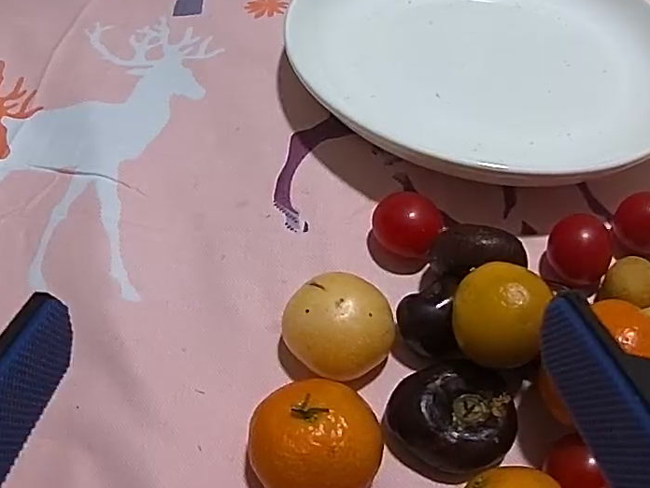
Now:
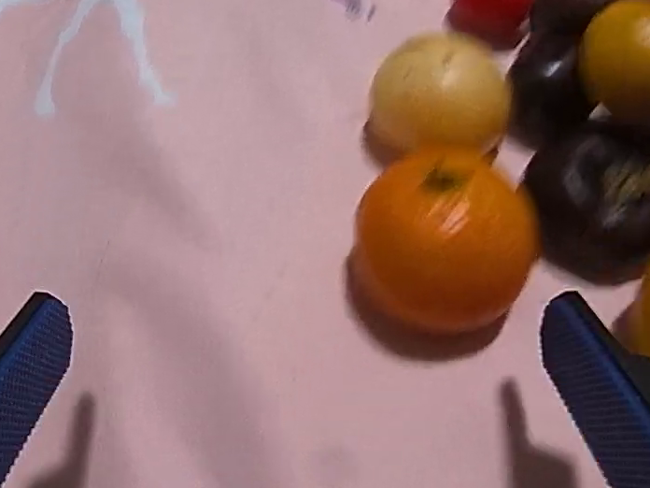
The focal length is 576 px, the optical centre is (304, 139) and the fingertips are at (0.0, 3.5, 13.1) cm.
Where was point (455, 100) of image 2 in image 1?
[341, 337]
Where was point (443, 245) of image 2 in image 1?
[301, 456]
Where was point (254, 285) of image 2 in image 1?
[178, 455]
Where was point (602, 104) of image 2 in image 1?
[464, 348]
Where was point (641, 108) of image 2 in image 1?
[493, 356]
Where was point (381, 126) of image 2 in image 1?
[288, 345]
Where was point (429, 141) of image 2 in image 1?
[319, 365]
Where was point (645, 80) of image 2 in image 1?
[497, 337]
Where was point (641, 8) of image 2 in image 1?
[505, 274]
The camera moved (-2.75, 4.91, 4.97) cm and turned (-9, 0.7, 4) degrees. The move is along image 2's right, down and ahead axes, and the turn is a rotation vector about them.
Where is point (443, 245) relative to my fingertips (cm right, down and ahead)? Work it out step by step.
In image 1: (301, 456)
Lens distortion: significant, but it mostly cancels in the depth
Corrected for the turn = (301, 456) rotated by (9, -0.7, -4) degrees = (312, 346)
Shift in x = 312 - 443 = -131 px
Pixels from centre = 312 - 304 = 8 px
Depth = (focal length * move right - pixels from centre * move ahead) / shift = (576 * (-2.75) - 8 * 4.97) / (-131) = (-1584 - 39.76) / (-131) = -1623.76 / (-131) = 12.4 cm
Right of the camera: about 3.1 cm
Down from the camera: about 2.4 cm
From the fingertips = (right, down, depth) - fingertips = (3.1, 2.4, 12.4) - (0.0, 3.5, 13.1) = (3.1, -1.1, -0.7) cm
Between the fingers? maybe
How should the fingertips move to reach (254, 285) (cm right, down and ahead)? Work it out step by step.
In image 1: (178, 455)
Lens distortion: too large to triangulate
Estimated depth: about 15.4 cm
Right of the camera = (x - centre x) * depth / focal length = (254 - 304) * 15.4 / 576 = -1.3 cm
Down from the camera = (y - centre y) * depth / focal length = (285 - 139) * 15.4 / 576 = 3.9 cm
From the fingertips = (right, down, depth) - fingertips = (-1.3, 3.9, 15.4) - (0.0, 3.5, 13.1) = (-1.3, 0.4, 2.3) cm
Between the fingers? no
